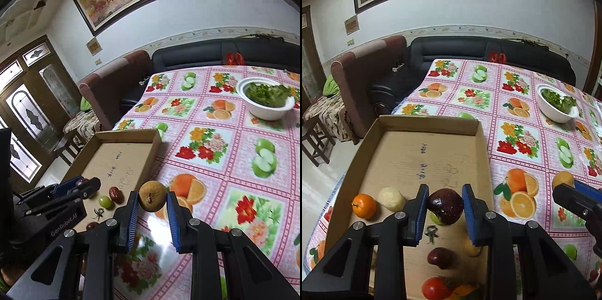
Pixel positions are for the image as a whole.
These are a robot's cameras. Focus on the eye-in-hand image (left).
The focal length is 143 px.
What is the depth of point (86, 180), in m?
0.180
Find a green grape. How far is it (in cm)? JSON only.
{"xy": [106, 202], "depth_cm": 23.4}
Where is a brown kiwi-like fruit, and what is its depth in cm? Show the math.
Pixel: (152, 200)
Endpoints: (151, 212), (153, 180)
Size in pixels = sqrt((153 - 151)^2 + (212 - 180)^2) = 32 px
Actual size ≈ 2.7 cm
Depth = focal length * actual size / size in pixels = 143 * 2.7 / 32 = 12.1 cm
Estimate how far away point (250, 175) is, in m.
0.185
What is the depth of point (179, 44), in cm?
122.6
